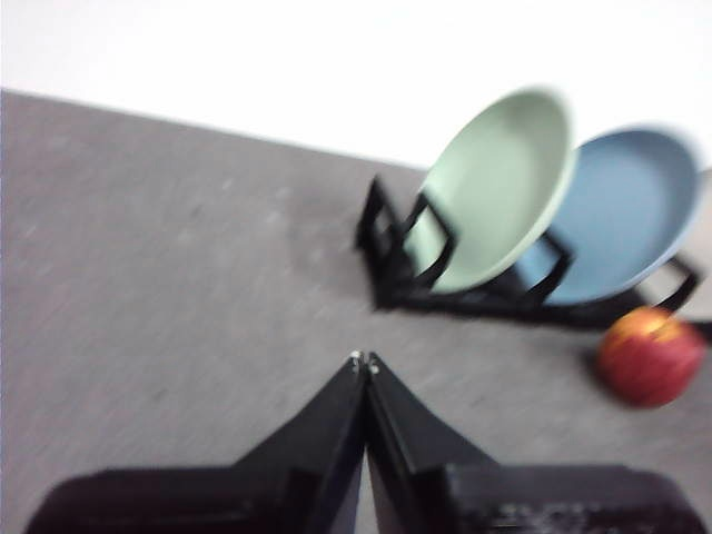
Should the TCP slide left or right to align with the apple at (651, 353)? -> Right
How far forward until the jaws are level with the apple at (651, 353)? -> 22.9 centimeters
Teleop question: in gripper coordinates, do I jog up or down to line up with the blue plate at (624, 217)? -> Down
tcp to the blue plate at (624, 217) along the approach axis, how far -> 35.6 centimeters
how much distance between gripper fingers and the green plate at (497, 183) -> 39.9 centimeters
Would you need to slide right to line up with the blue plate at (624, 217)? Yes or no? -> Yes
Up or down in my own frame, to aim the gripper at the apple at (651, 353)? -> Down
